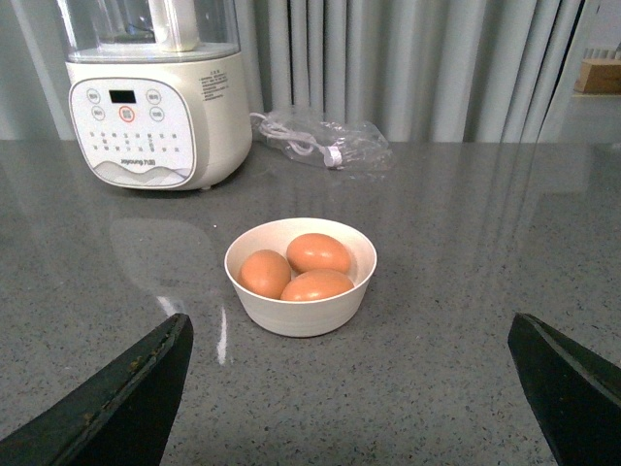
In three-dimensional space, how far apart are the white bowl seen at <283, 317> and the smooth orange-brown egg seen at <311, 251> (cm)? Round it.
7 centimeters
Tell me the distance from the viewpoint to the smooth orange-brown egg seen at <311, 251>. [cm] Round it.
33 centimeters
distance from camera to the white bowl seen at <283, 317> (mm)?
269 millimeters
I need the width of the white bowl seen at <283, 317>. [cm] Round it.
11 centimeters
